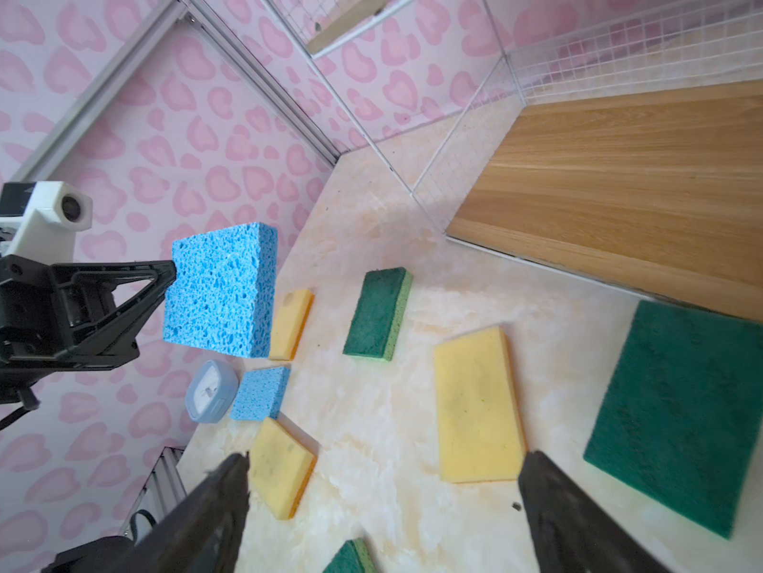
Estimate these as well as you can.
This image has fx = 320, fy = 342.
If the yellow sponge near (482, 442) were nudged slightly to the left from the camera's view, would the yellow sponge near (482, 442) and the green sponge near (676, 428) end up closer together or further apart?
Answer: further apart
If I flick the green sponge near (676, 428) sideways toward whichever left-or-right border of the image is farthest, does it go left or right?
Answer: left
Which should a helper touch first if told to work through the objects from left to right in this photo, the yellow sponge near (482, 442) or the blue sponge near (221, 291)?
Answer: the blue sponge
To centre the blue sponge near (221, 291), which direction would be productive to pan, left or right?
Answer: left
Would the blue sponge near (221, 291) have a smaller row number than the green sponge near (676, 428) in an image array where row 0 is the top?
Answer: yes
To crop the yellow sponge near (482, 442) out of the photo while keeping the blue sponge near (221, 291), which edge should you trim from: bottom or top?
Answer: bottom
